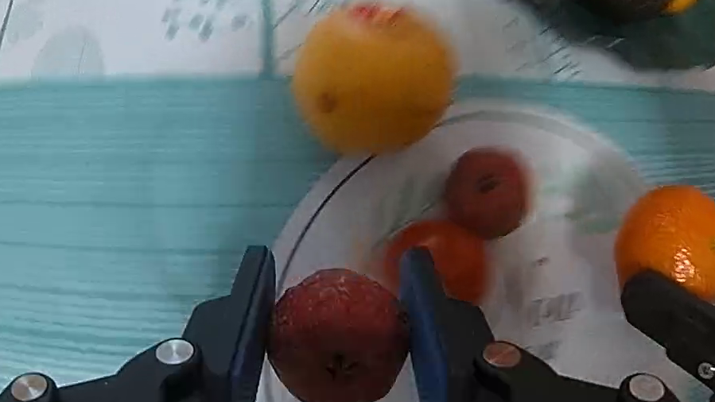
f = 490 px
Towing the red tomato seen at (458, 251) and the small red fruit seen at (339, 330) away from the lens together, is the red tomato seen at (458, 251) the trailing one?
no
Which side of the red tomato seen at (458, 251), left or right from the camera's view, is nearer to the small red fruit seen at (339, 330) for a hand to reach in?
left
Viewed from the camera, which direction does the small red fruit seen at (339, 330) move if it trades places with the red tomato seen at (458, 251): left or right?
right
